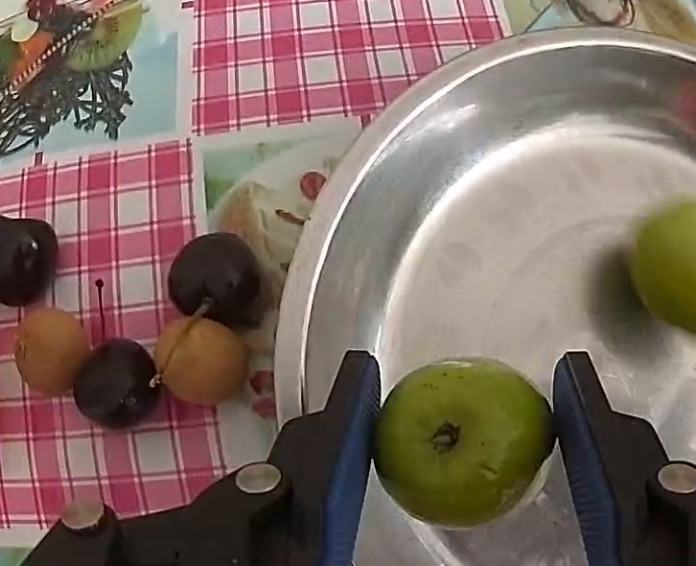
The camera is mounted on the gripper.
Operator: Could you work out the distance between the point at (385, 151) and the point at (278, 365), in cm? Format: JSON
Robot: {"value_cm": 6.8}
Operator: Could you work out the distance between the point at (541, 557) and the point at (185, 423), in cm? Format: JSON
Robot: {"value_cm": 11.6}
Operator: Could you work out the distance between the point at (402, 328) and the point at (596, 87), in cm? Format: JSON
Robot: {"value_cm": 11.1}
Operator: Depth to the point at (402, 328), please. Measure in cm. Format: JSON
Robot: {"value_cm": 18.1}
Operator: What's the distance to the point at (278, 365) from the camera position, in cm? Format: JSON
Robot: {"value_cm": 14.7}
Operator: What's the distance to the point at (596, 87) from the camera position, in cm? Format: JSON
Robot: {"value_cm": 18.9}
